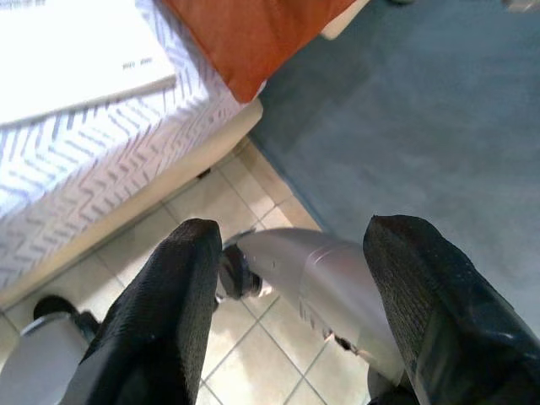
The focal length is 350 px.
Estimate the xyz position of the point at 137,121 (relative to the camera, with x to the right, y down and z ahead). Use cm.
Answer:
(-15.2, -9.1, 38.4)

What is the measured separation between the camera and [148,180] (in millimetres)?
504

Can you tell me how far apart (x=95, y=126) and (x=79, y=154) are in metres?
0.03

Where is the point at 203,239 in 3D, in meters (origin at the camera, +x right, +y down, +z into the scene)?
(-0.016, 0.009, 0.082)

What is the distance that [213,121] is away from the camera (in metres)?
0.52

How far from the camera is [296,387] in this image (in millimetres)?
861

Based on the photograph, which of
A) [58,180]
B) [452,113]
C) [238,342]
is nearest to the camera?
[58,180]

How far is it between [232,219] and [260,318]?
0.26 meters

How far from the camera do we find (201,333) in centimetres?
7.6

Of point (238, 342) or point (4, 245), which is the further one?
point (238, 342)

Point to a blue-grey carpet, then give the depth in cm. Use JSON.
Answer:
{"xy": [422, 110], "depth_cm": 59.9}

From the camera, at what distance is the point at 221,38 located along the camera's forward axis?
0.39 m

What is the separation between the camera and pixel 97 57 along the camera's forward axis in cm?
35.5

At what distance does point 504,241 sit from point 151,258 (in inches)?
28.12

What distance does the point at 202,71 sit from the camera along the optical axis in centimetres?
43.2

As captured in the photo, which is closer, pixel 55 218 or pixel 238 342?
pixel 55 218

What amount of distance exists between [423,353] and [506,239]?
67.8cm

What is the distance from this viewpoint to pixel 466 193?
0.62 meters
